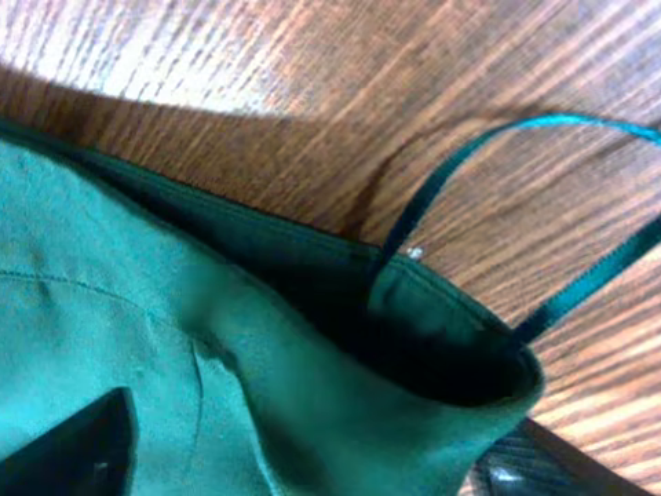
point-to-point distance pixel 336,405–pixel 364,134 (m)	0.05
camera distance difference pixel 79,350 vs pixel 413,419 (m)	0.03
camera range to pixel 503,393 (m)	0.09
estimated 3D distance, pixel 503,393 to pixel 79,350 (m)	0.10
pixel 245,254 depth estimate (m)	0.09
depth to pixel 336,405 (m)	0.09
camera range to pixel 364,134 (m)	0.08
